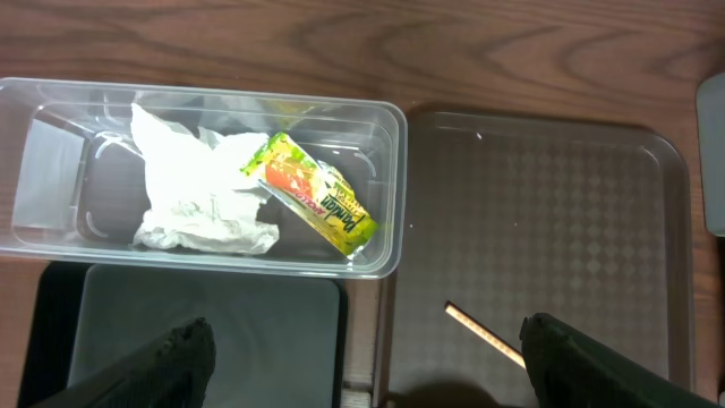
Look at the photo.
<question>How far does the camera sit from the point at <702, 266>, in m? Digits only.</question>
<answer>0.370</answer>
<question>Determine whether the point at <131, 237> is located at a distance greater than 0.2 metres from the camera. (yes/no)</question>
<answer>yes</answer>
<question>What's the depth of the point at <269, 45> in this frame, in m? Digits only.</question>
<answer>0.395</answer>
